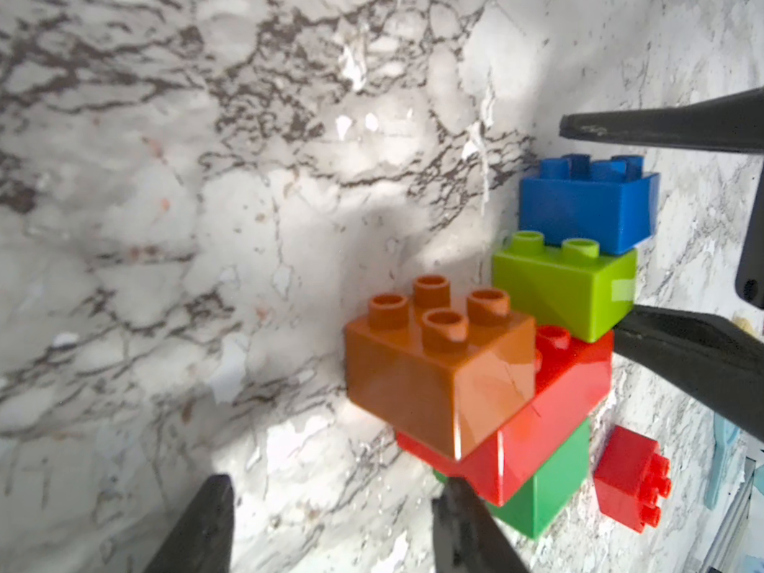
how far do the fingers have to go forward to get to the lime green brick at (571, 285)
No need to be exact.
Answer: The lime green brick at (571, 285) is 5 cm ahead.
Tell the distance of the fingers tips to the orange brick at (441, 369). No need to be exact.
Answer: My estimate: 3 cm.
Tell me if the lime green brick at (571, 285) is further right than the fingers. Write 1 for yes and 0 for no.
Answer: 1
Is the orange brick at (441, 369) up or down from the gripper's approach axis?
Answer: In the gripper's own frame, the vertical direction toward the orange brick at (441, 369) is up.
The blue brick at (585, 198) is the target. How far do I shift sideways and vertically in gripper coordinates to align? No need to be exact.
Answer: The sideways and vertical offset from the gripper's axis to the blue brick at (585, 198) is 8 cm to the right and 3 cm up.
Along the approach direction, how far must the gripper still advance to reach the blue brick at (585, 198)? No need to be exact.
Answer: Roughly 7 cm.
